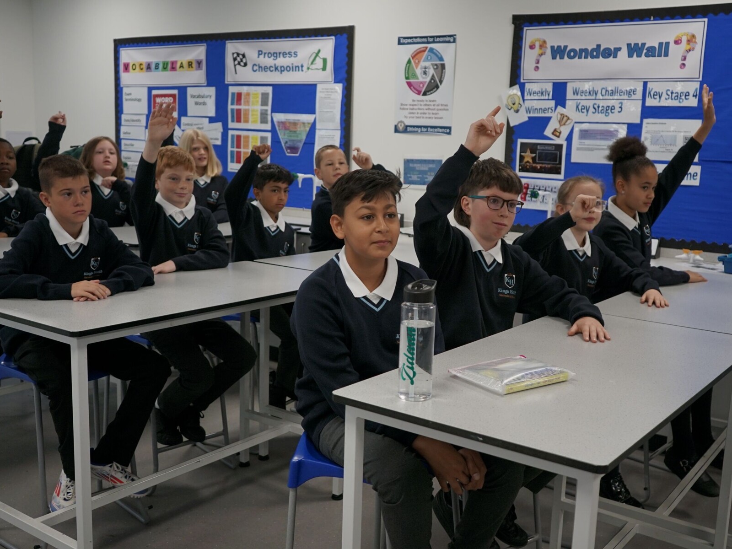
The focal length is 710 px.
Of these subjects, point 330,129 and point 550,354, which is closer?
point 550,354

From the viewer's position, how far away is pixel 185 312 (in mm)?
2131

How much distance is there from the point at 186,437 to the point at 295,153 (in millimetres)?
2840

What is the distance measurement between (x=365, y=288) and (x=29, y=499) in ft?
5.48

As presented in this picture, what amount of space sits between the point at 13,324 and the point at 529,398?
1.48m

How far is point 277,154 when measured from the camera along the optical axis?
210 inches

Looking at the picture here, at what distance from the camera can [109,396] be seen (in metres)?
3.15

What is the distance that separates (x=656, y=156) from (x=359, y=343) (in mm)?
2761

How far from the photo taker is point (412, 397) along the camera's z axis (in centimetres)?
139

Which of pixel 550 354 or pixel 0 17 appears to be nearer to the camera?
pixel 550 354

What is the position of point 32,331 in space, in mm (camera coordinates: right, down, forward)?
(-937, 160, 2009)

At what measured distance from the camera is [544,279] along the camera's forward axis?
226 centimetres

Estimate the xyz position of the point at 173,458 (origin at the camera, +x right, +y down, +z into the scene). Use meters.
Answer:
(-0.81, 0.77, 3.00)

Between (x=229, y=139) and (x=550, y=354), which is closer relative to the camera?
(x=550, y=354)

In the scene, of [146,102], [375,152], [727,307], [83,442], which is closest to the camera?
[83,442]

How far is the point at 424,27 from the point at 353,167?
3.51 ft

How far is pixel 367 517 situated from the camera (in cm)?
254

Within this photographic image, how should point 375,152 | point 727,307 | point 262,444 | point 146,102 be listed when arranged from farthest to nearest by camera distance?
point 146,102 > point 375,152 > point 262,444 > point 727,307

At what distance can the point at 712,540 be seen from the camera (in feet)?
6.89

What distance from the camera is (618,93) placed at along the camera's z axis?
392 cm

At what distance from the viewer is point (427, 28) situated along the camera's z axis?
4584mm

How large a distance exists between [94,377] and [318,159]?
211 centimetres

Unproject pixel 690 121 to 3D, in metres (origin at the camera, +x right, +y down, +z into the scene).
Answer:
(1.73, -0.81, 3.75)
